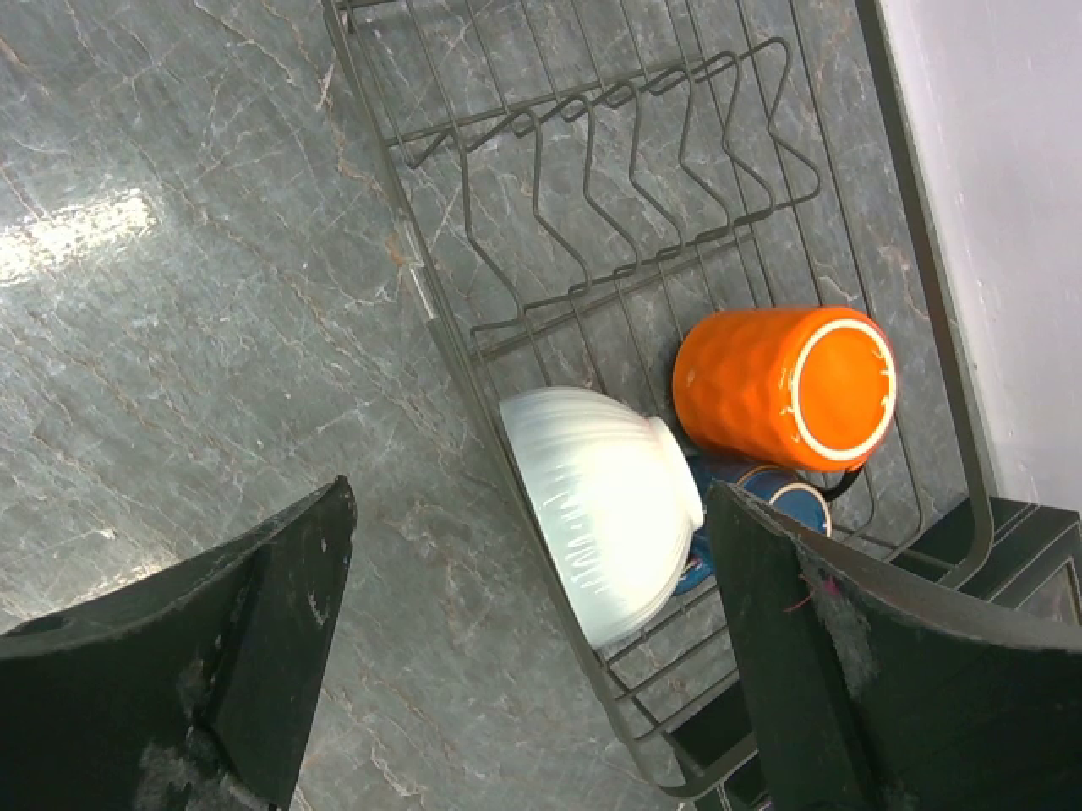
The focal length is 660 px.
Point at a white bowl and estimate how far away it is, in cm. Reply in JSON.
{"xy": [611, 485], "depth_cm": 25.3}
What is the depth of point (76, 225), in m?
0.279
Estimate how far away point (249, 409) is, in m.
0.311
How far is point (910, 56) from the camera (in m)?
0.489
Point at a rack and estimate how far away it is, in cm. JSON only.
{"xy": [611, 173], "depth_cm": 38.6}
